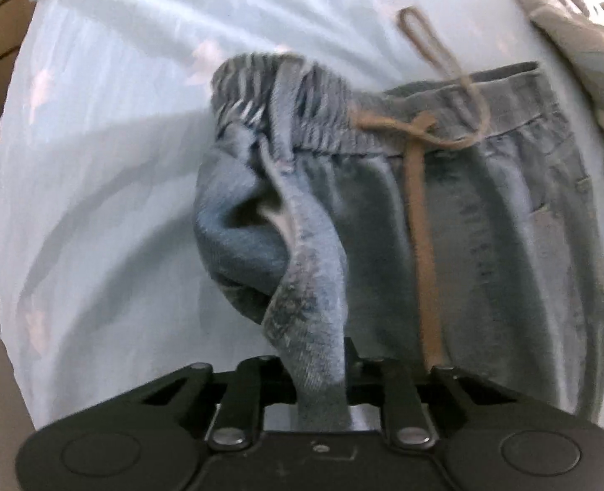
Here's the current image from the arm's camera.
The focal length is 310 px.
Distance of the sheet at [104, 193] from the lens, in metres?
0.164 metres.
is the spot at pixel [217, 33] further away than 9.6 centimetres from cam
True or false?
True.
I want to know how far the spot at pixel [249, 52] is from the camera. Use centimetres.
19.3 centimetres.
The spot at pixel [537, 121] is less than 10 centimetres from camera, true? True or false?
False.
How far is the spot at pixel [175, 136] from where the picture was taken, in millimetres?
177 millimetres.
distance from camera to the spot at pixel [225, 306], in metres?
0.177 metres.
